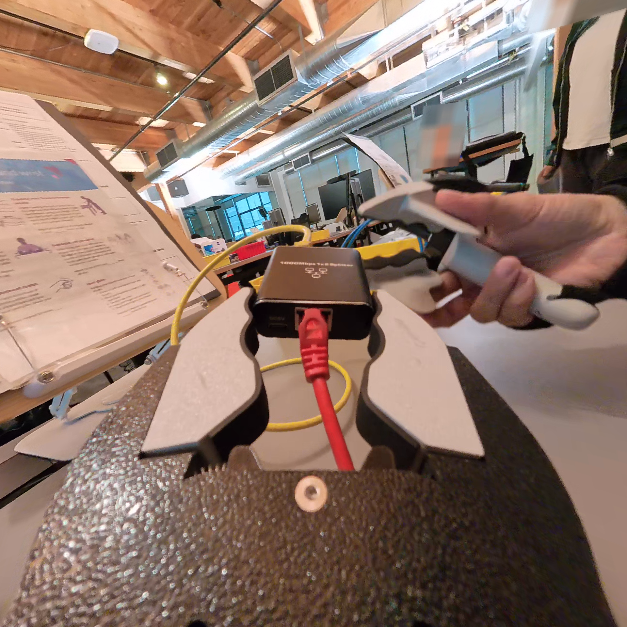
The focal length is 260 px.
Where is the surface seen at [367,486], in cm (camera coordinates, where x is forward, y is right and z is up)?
(5.0, 1.0, -3.3)

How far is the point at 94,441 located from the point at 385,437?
0.231 ft

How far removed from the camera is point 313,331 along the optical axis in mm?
108

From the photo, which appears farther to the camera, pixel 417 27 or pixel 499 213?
pixel 417 27

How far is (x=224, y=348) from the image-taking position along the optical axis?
0.288 feet

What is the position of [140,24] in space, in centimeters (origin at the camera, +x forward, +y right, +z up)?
(278.1, -183.2, 305.4)

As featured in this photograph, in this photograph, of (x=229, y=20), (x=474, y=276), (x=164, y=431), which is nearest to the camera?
(x=164, y=431)

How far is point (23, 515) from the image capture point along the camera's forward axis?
0.236 metres

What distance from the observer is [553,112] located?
425.5 centimetres

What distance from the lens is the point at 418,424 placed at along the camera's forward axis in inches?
2.57

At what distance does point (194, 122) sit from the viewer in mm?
4595

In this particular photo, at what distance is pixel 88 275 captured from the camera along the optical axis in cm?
32.7

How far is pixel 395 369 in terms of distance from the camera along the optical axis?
8.0cm

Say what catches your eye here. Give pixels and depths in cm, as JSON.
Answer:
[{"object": "switch", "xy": [313, 288], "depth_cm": 11.9}]

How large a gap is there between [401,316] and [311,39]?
15.607 feet

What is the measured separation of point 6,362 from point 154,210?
11.97 inches

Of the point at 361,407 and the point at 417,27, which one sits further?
the point at 417,27

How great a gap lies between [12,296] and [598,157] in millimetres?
1696
